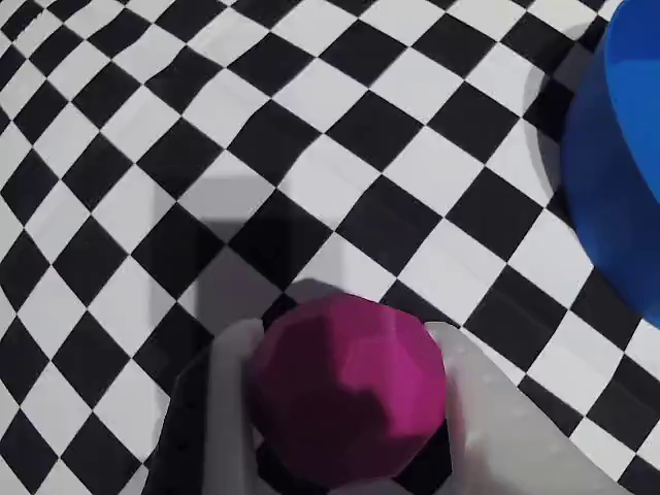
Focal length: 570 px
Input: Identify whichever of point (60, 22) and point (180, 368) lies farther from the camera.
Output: point (60, 22)
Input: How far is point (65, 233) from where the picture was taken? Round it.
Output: 6 inches
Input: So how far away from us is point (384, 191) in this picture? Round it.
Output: 6 inches
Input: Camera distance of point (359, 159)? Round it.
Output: 6 inches
